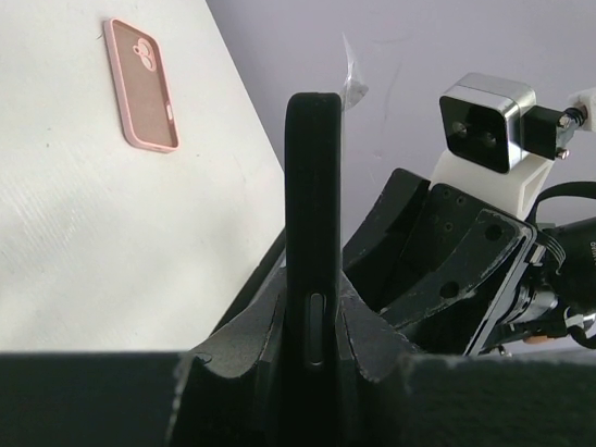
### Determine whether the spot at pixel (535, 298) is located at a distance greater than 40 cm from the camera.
nope

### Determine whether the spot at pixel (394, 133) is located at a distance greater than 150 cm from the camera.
nope

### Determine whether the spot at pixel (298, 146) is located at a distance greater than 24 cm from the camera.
nope

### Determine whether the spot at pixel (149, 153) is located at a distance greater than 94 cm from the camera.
nope

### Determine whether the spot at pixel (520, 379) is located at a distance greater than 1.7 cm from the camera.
yep

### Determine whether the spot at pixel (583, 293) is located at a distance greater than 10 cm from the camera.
yep

